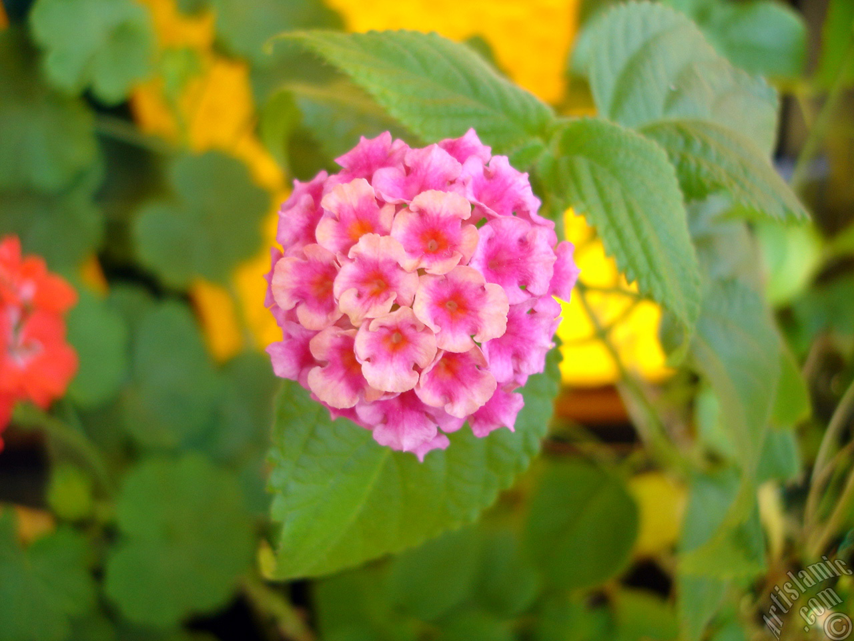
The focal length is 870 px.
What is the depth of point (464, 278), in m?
0.09
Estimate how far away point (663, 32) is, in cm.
12.4
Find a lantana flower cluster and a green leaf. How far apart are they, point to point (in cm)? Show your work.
Lantana flower cluster: at (417, 289), depth ≈ 9.2 cm
Green leaf: at (383, 481), depth ≈ 10.8 cm
Offset in the image plane ≈ 2.4 cm
Depth offset = 10.8 - 9.2 = 1.6 cm
Total distance = √(offset in the image plane² + depth offset²) = √(2.4² + 1.6²) = 2.9 cm
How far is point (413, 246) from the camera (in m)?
0.09
